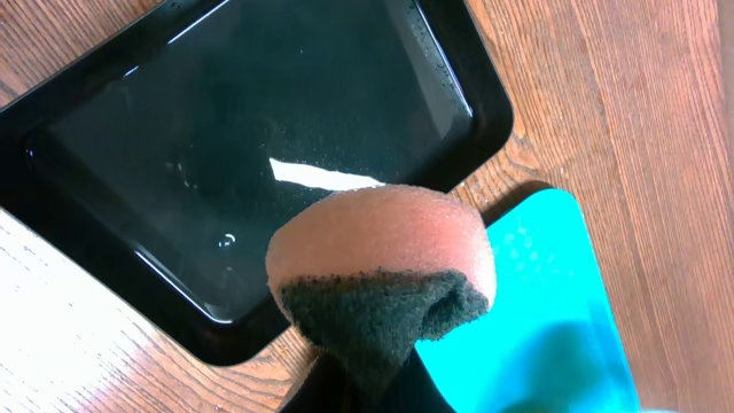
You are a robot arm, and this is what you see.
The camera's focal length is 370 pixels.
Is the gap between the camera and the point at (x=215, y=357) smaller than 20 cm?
no

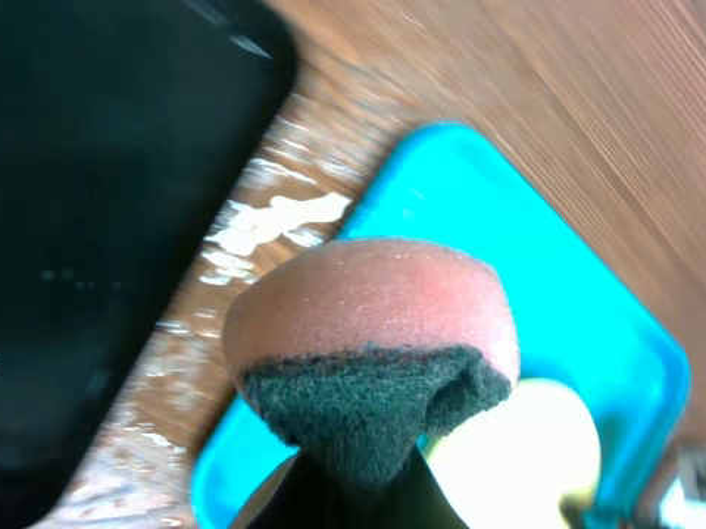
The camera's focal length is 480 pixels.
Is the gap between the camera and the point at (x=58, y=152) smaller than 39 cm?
yes

